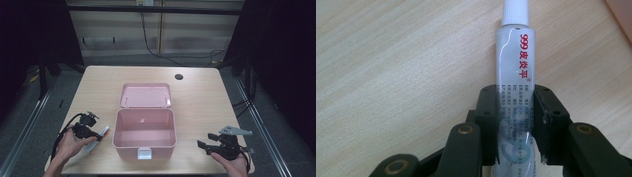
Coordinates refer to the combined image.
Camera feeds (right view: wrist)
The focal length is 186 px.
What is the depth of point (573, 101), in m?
0.13
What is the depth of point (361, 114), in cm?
10.6
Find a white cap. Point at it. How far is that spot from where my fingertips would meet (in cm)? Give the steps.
Where the fingertips would meet: at (512, 101), depth ≈ 11.4 cm
White cap: at (515, 8), depth ≈ 9.4 cm
Forward = object depth − fingertip depth = 9.4 − 11.4 = -2.0 cm
Right of the fingertips ≈ 0.0 cm
Down from the fingertips ≈ -4.8 cm
Total distance = √(forward² + right² + down²) = √((-2.0)² + 0.0² + (-4.8)²) = 5.2 cm
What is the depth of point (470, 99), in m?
0.12
